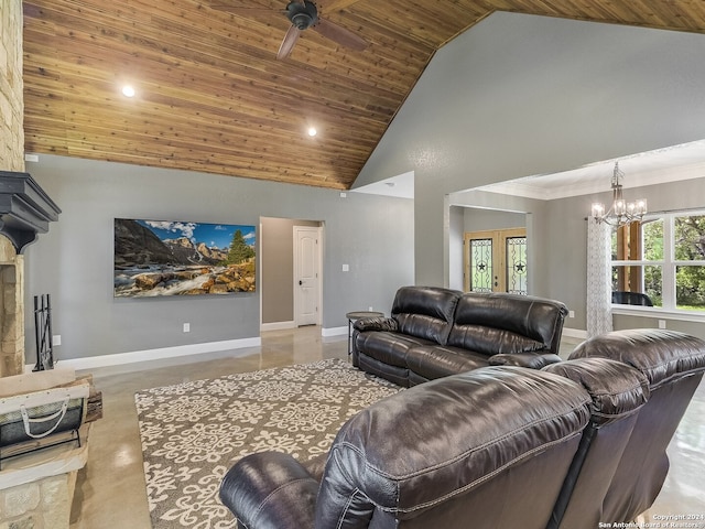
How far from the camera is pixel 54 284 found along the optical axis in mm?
4500

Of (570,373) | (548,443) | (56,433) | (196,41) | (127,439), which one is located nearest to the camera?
(548,443)

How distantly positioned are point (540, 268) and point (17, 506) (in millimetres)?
7011

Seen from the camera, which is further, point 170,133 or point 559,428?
point 170,133

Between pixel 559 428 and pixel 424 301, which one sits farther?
pixel 424 301

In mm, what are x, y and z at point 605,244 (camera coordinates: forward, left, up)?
(5875, -4116, 332)

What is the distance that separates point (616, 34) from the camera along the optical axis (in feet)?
10.9

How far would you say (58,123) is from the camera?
4238mm

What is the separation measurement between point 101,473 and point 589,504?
2709mm

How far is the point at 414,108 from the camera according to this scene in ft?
17.9

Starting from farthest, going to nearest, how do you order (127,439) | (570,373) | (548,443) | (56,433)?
(127,439)
(56,433)
(570,373)
(548,443)

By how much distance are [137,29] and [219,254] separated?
9.51 feet

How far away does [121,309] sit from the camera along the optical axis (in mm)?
4895

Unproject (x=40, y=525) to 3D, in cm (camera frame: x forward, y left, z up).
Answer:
(164, 142, -119)

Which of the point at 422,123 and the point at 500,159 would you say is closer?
the point at 500,159

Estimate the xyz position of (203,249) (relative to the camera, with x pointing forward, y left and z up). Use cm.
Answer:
(536, 222, 22)

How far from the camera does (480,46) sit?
4.56 metres

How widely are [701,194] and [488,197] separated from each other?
2.73 m

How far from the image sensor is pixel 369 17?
13.4 feet

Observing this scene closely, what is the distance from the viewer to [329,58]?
4.47 metres

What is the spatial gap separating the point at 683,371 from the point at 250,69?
15.4 feet

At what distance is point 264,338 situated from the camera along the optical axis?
6.42 meters

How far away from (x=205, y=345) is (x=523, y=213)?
6087 millimetres
